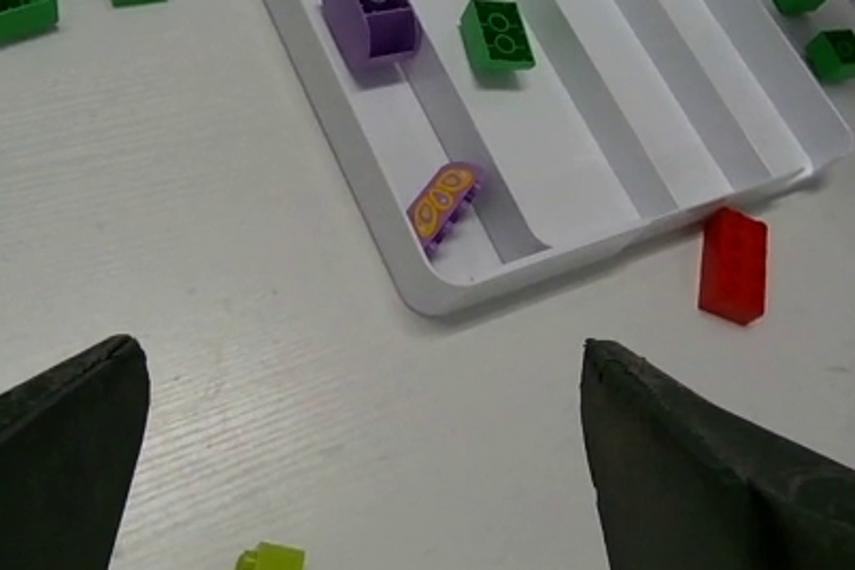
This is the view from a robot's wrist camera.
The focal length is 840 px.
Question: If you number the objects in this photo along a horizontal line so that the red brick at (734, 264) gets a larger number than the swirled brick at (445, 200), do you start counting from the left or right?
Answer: Left.

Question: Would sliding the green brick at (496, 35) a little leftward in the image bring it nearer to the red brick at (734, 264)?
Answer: No.

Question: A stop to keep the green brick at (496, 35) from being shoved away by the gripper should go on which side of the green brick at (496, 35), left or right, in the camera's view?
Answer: Right.

